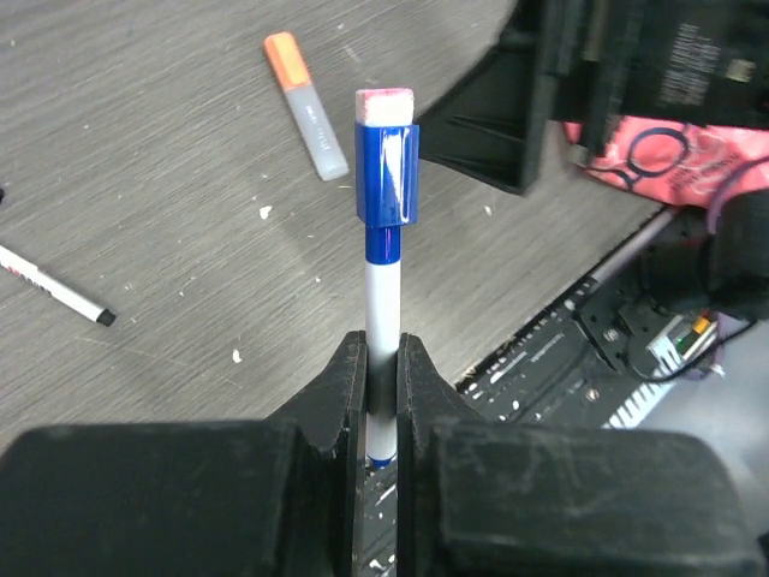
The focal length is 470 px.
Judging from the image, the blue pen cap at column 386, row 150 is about 21 mm long.
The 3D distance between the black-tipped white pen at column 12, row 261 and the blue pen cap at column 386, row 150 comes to 299 mm.
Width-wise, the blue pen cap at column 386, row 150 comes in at 14 mm.
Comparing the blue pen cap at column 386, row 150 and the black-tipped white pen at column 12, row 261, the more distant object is the black-tipped white pen.
